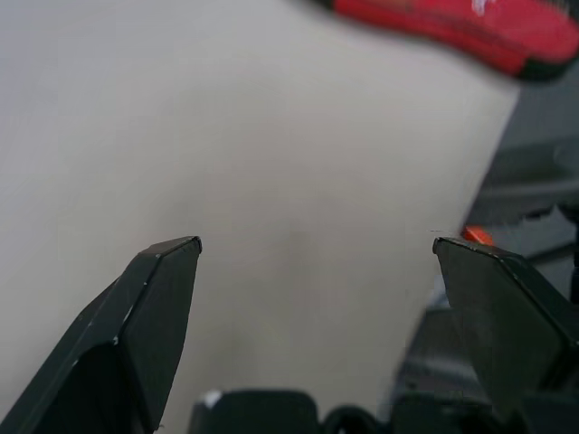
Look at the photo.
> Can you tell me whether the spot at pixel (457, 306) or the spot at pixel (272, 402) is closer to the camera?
Looks like the spot at pixel (272, 402).
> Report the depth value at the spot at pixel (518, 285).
About 0.068 m from the camera.
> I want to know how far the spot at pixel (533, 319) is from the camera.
About 0.064 m from the camera.
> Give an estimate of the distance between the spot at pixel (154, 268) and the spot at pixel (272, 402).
Somewhere around 0.034 m.
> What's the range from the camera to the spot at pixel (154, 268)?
Estimated at 0.071 m.
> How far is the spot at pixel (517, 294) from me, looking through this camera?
That's 0.068 m.
